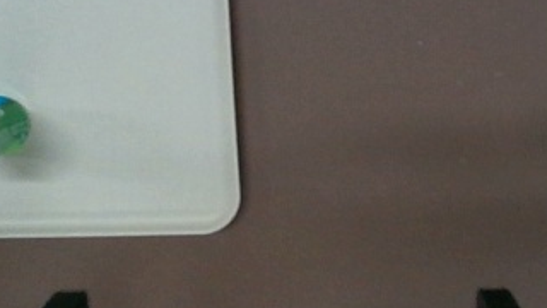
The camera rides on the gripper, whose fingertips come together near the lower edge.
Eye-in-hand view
required lateral move for the tray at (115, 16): left
gripper advance to level with the tray: 0.388 metres
